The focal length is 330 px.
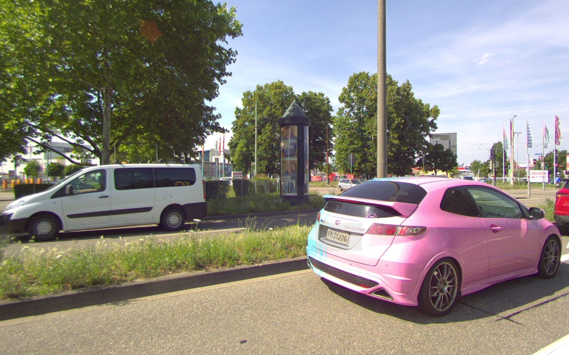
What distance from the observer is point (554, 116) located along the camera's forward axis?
59.0 metres

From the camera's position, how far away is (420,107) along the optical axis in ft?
224

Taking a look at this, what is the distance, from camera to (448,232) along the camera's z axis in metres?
3.68

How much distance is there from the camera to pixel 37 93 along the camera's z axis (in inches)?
507

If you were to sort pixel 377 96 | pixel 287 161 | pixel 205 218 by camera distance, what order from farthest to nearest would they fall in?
pixel 287 161
pixel 205 218
pixel 377 96

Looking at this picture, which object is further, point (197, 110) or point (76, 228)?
point (197, 110)

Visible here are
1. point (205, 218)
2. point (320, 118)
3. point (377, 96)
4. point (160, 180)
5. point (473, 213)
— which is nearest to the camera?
point (473, 213)

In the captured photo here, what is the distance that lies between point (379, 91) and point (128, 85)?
951 cm

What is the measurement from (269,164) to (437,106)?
122 feet

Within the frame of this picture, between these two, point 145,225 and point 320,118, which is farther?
point 320,118

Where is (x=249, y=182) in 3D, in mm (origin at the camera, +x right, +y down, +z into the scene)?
(-3202, 416, 30154)

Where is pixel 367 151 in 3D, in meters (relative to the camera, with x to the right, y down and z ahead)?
(16.16, -4.92, 64.92)

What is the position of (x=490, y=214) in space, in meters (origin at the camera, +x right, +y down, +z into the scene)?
(2.71, 0.46, 4.45)

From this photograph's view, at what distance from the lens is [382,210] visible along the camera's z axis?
149 inches

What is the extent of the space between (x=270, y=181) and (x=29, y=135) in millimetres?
20524

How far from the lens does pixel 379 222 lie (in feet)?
11.8

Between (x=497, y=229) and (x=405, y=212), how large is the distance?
1.53m

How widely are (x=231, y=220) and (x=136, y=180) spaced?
3.44 meters

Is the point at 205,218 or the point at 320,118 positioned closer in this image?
the point at 205,218

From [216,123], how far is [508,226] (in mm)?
17339

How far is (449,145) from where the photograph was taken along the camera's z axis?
2989 inches

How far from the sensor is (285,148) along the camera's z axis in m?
16.7

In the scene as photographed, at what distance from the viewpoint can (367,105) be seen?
66.3 metres
